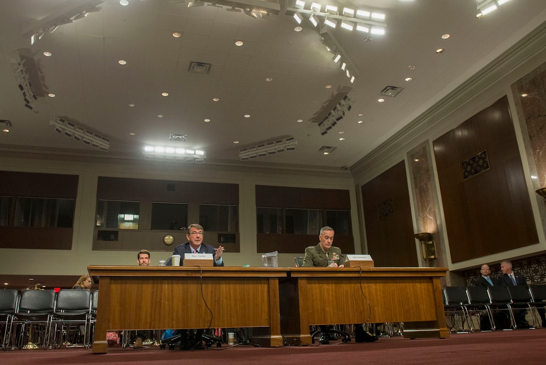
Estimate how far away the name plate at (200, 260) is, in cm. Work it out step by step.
Opposite edges: (183, 260), (213, 260)
Actual size: about 28.0 cm
Size in pixels = 213 - 183 = 30 px
Focal length: about 450 px
Depth = focal length * actual size / size in pixels = 450 * 28.0 / 30 = 420.0 cm
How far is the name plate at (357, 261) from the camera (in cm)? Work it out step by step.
Opposite edges: (344, 261), (373, 262)
Actual size: about 29.9 cm
Size in pixels = sqrt((373 - 344)^2 + (262 - 261)^2) = 29 px
Depth = focal length * actual size / size in pixels = 450 * 29.9 / 29 = 464.0 cm
